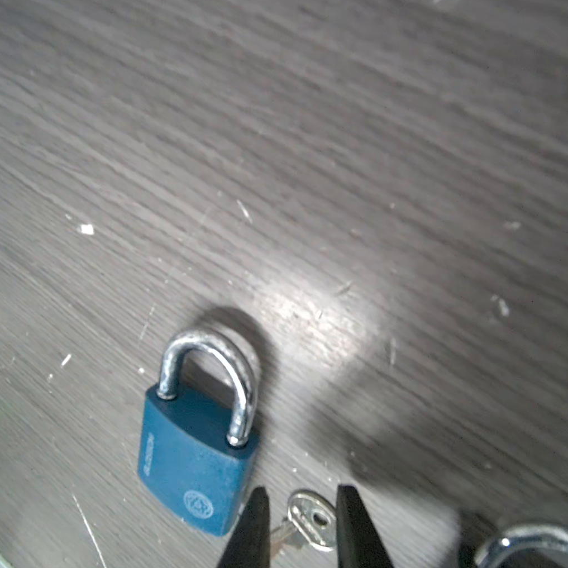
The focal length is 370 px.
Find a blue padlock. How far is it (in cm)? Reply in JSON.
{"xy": [200, 444], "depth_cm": 10.6}
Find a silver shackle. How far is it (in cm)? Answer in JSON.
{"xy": [196, 339], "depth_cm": 10.4}
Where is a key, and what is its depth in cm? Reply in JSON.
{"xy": [308, 525], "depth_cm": 11.8}
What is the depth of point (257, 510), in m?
0.083
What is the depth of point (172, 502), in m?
0.120
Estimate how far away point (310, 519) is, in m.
0.116
